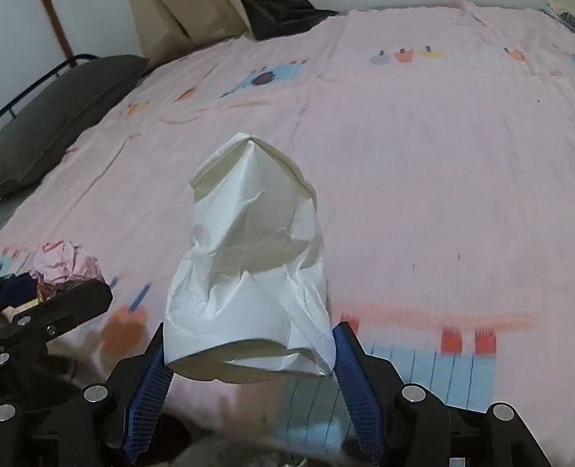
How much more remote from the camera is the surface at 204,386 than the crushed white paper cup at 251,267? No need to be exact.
0.07 m.
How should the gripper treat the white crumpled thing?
Use a light grip, since it looks thin and already creased.
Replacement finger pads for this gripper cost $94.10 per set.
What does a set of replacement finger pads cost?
A set costs $94.10.
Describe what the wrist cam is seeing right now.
A crumpled white paper-like object is at the gripper, in front of a broad pale pink fabric surface with colored patterns along its edges. Dark gripper parts show along the bottom and left. There are also some darker and beige shapes at the top left.
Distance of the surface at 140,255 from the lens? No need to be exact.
0.28 m.
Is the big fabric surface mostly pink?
Yes, it's mostly a pale pink.
